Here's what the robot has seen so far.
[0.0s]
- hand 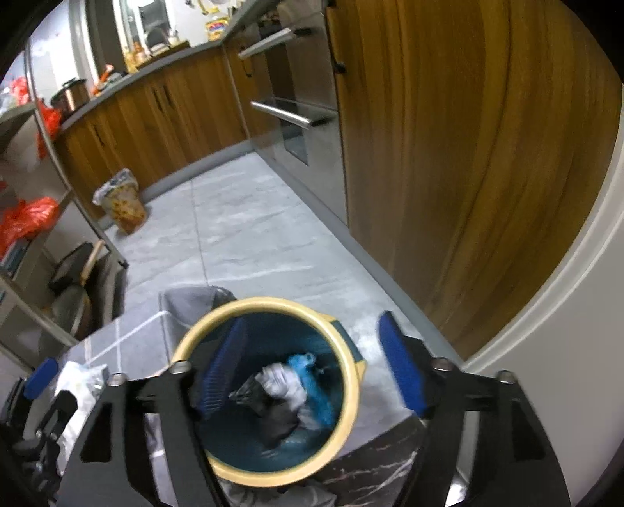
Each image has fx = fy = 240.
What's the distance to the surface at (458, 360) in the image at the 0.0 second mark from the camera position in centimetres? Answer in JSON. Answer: {"result_cm": 38.5}
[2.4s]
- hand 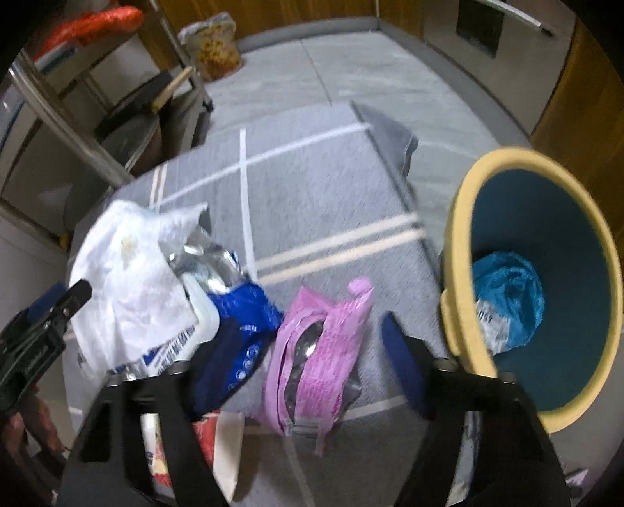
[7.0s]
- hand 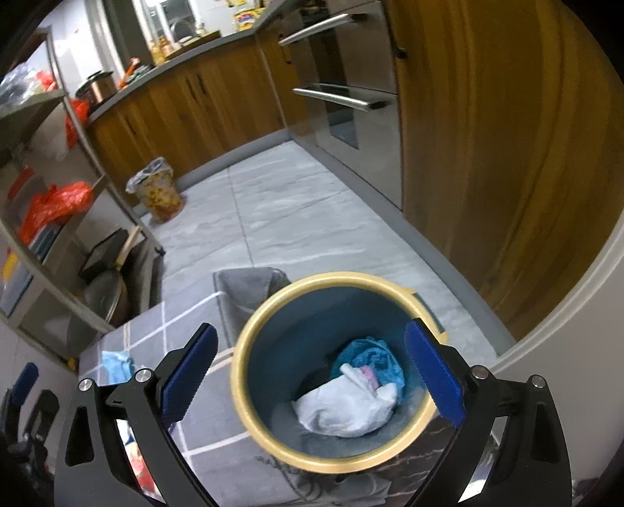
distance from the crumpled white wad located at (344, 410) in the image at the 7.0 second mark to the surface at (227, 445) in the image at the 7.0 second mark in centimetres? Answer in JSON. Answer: {"result_cm": 20.8}
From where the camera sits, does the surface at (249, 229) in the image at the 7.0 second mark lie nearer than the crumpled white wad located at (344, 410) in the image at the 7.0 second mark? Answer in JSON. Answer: {"result": false}
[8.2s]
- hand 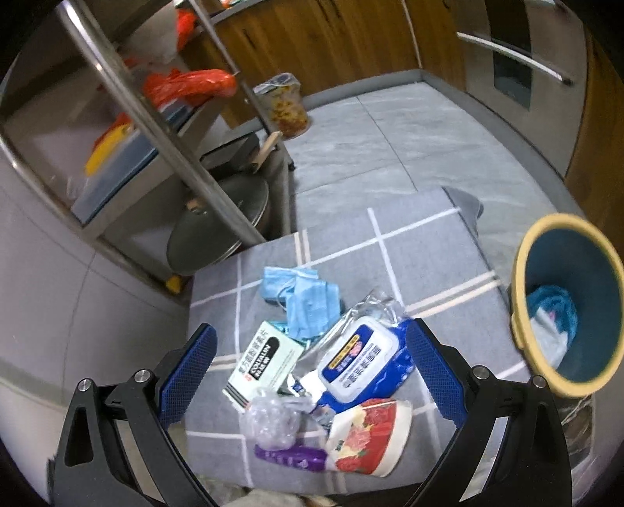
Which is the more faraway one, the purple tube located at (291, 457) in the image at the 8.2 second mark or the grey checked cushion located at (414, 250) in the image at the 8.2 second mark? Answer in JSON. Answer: {"result": "grey checked cushion"}
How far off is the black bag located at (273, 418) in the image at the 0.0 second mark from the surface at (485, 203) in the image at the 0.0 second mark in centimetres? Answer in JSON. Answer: {"result_cm": 37.5}
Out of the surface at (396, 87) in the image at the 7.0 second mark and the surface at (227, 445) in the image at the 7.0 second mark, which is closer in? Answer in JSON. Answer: {"result": "surface at (227, 445) in the image at the 7.0 second mark"}
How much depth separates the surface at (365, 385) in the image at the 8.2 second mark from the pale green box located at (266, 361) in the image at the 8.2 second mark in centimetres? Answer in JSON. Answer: {"result_cm": 5.7}
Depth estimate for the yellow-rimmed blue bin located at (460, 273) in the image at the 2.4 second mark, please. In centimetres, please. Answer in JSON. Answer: {"result_cm": 12.9}
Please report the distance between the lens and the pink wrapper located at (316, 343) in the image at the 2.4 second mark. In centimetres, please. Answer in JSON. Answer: {"result_cm": 11.5}
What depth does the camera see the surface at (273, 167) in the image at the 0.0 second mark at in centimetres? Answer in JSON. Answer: {"result_cm": 112.9}
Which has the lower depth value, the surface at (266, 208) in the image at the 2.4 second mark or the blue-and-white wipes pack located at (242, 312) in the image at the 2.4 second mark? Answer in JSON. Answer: {"result": "blue-and-white wipes pack located at (242, 312) in the image at the 2.4 second mark"}
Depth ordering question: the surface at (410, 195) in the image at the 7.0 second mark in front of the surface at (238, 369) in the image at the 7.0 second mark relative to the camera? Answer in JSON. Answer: {"result": false}
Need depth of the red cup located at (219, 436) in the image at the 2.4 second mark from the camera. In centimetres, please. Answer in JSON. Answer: {"result_cm": 11.4}
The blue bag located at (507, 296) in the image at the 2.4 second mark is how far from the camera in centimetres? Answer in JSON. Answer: {"result_cm": 28.5}
